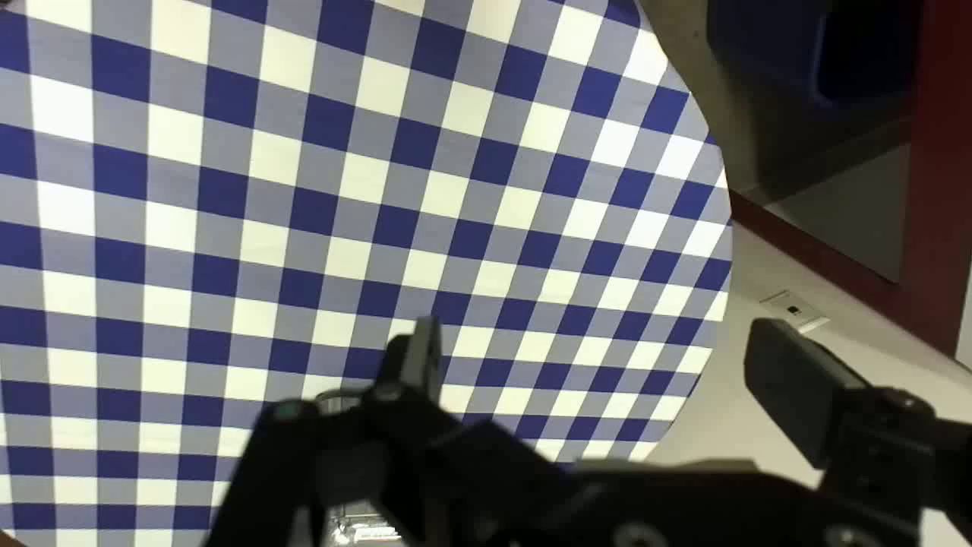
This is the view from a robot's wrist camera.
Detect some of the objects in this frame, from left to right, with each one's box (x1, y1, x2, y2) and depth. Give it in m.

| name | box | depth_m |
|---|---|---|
| blue checkered tablecloth | [0, 0, 731, 547] | 0.510 |
| dark blue bin | [708, 0, 922, 106] | 1.066 |
| white wall outlet | [761, 290, 829, 334] | 1.185 |

